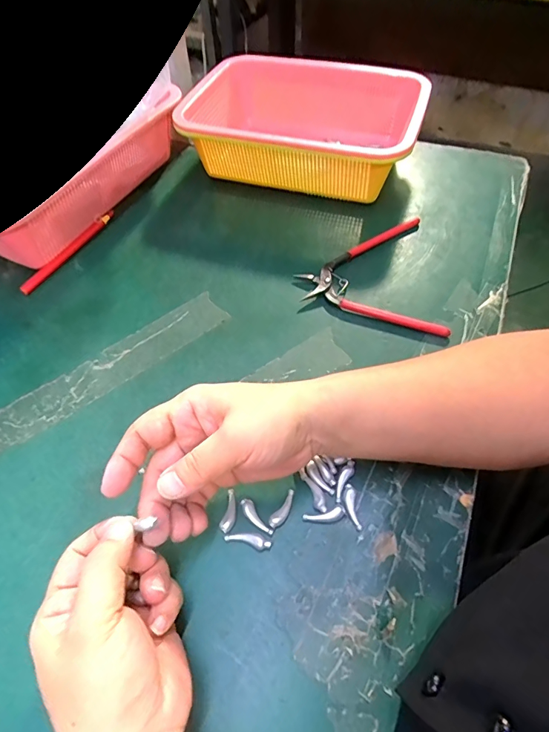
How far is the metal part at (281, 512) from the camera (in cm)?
29.0
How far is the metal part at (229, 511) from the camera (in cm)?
29.0
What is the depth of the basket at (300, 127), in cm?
50.5
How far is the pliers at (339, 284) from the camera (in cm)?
42.7
